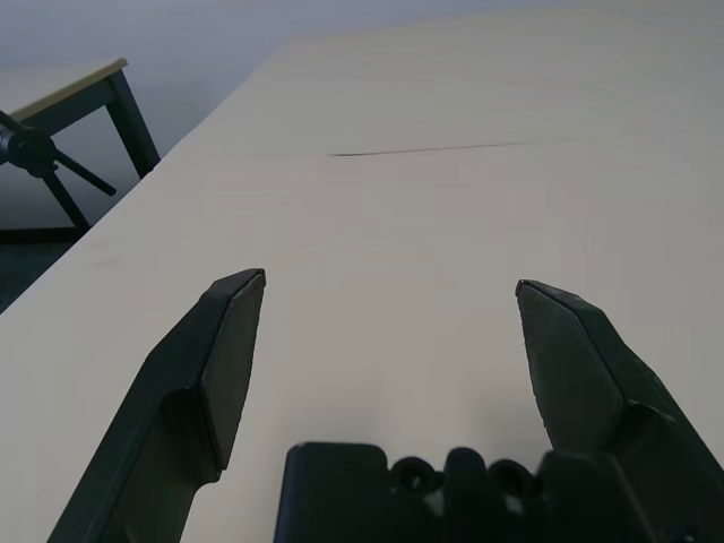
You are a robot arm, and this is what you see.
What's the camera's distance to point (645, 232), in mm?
The depth is 238 mm.

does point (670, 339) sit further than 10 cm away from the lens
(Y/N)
Y.

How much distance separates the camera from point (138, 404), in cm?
Around 7.2 cm.

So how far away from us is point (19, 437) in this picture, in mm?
Its depth is about 203 mm.

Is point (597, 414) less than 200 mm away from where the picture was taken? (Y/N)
Y.

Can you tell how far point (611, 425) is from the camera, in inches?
Depth: 3.1 in.

